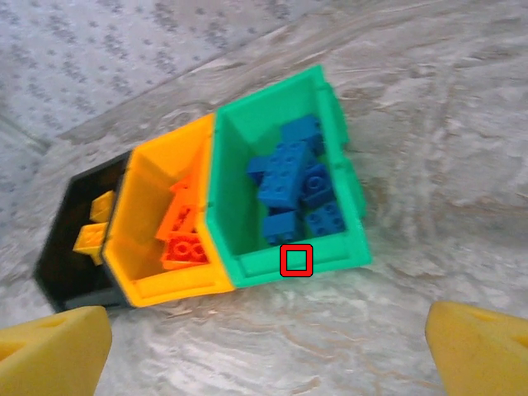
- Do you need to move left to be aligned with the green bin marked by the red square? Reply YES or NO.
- NO.
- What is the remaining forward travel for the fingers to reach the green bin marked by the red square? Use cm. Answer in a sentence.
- Ignoring sideways offset, the green bin marked by the red square is ahead of the fingertips along the gripper's axis by 14.2 centimetres.
